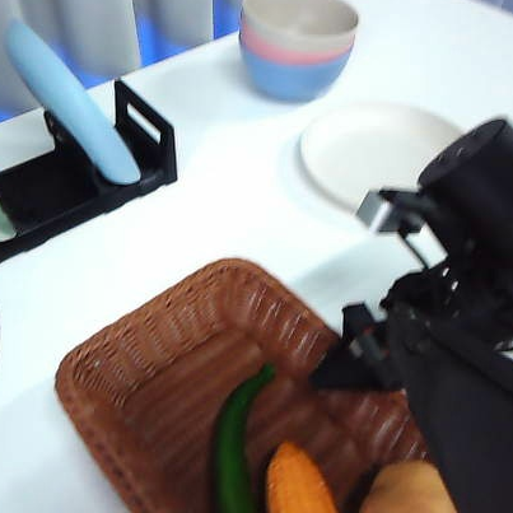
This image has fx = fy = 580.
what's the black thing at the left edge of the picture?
It's a rack with a light blue plate standing in it.
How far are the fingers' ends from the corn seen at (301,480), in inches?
11.9
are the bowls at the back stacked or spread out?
stacked together
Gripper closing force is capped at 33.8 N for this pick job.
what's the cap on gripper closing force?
33.8 N
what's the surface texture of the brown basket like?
It has a woven, wicker-like texture.
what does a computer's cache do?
It keeps frequently used data close at hand so it can be accessed faster.
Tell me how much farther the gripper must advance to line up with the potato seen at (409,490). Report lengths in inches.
6.2
